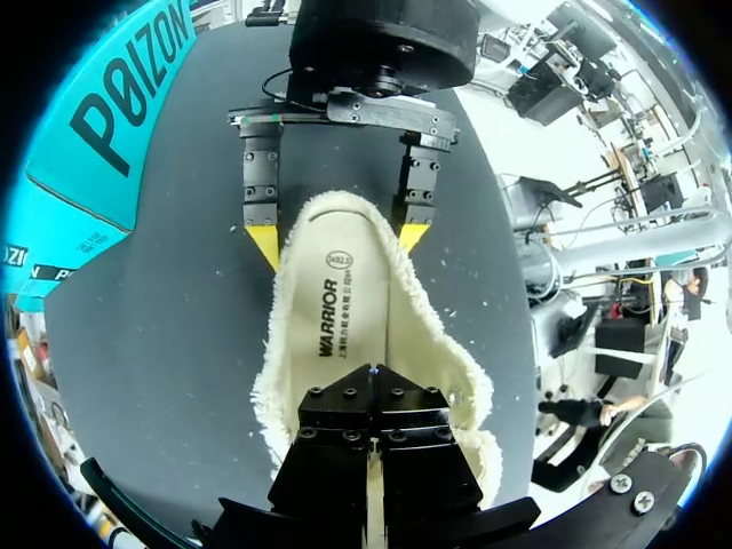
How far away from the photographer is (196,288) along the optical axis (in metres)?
0.151

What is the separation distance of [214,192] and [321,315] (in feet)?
0.454

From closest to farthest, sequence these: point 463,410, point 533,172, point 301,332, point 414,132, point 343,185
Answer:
point 463,410 < point 414,132 < point 301,332 < point 343,185 < point 533,172

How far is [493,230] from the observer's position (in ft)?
0.745

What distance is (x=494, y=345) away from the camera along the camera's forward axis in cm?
21.4

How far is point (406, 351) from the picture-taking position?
5.16 inches

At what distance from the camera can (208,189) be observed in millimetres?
158

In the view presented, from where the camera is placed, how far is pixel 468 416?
85mm

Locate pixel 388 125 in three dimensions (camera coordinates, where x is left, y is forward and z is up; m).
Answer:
(-0.008, 0.109, 0.082)

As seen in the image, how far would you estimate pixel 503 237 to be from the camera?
23.1 centimetres

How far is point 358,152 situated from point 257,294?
14.8 cm

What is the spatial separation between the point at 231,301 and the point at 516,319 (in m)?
0.269

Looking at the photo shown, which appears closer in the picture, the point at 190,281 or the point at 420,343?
the point at 420,343

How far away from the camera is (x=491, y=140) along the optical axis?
1.237 meters

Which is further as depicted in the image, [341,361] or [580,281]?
[580,281]

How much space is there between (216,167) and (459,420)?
0.247m

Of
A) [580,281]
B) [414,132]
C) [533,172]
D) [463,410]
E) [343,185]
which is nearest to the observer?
[463,410]

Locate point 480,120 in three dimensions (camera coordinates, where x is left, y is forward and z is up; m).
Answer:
(-0.724, 1.242, 1.079)

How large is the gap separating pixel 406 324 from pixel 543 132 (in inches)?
97.80

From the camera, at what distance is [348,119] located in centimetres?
10.2

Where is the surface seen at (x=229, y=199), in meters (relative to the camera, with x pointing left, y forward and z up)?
(0.116, 0.163, 0.066)

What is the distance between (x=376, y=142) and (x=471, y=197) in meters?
0.110
